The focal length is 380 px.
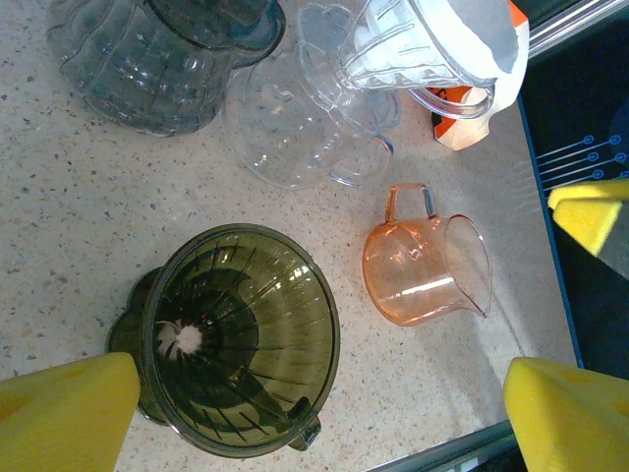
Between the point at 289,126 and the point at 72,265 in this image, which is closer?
the point at 72,265

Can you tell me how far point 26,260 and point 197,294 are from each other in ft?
0.289

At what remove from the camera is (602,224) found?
0.752ft

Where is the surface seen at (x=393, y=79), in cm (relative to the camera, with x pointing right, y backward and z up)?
(4.5, -21.5, 8.8)

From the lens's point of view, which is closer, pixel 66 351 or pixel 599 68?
pixel 66 351

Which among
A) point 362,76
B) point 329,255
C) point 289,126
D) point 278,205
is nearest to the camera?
point 362,76

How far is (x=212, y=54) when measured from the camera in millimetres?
188

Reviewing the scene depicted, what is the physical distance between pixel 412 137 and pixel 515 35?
0.273m

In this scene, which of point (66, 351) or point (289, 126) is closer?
point (66, 351)

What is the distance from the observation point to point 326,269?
33.1cm

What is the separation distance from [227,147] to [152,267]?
0.111 meters

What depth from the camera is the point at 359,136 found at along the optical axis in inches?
9.86

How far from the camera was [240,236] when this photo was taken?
0.625ft

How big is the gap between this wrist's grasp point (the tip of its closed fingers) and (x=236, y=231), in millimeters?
108

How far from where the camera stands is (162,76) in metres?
0.210

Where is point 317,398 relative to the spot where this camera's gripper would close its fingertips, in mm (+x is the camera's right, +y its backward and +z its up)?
(1, -101, -49)

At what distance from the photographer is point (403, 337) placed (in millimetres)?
374

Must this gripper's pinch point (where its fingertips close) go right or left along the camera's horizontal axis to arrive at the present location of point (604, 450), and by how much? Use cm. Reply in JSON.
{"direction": "right", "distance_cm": 4.6}

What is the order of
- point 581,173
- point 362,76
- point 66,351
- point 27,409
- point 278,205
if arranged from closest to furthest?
point 27,409
point 66,351
point 362,76
point 278,205
point 581,173

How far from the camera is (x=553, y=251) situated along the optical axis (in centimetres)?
72.1

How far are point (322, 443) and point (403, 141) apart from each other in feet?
1.118

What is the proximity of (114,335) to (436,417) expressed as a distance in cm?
31.3

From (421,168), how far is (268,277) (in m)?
0.321

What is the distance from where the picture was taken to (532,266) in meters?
0.632

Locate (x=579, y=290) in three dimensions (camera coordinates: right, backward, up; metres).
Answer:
(0.500, -0.715, -0.104)

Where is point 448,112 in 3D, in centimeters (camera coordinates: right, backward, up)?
(8.8, -25.0, 8.0)

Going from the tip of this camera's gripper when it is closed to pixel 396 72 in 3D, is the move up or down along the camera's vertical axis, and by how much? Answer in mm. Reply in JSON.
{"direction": "up", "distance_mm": 123}
